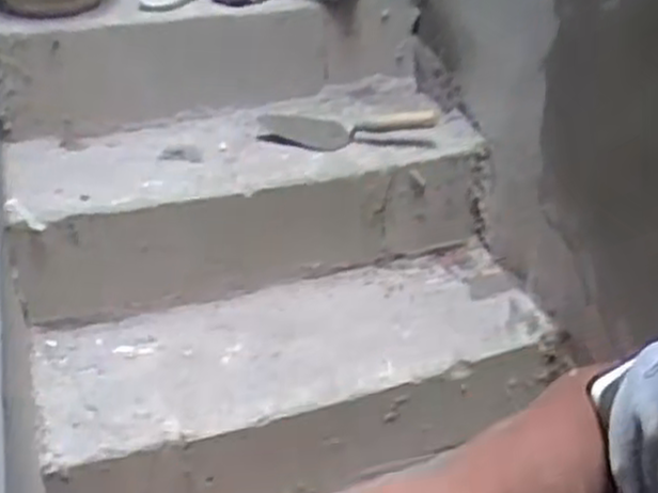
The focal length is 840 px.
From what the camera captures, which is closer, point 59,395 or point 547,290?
point 59,395

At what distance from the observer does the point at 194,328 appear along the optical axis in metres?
1.373

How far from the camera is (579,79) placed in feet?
3.861

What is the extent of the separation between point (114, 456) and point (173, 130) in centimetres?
63.1

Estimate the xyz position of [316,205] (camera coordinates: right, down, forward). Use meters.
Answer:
(-0.021, -0.071, 1.443)

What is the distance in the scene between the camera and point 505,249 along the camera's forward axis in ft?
4.670

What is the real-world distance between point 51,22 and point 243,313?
59.2cm

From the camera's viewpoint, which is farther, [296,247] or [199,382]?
[296,247]

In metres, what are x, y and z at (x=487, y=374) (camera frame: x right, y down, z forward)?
(0.256, 0.206, 1.357)

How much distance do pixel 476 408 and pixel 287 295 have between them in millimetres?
370

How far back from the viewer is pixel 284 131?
1503 mm

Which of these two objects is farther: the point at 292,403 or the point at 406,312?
the point at 406,312

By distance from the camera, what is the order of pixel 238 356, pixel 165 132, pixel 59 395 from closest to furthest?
1. pixel 59 395
2. pixel 238 356
3. pixel 165 132

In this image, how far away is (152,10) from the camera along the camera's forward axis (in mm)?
1496

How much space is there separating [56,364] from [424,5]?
3.142ft

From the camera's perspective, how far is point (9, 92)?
4.681ft

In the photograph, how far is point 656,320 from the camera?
1183 millimetres

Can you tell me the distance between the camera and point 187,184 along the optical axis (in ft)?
4.469

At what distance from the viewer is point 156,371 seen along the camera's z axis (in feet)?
4.205

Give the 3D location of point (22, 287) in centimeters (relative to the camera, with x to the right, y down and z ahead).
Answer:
(-47.7, 6.4, 129.4)

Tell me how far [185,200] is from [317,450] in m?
0.447

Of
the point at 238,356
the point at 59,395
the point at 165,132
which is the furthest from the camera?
the point at 165,132

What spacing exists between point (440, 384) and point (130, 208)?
56.4 centimetres
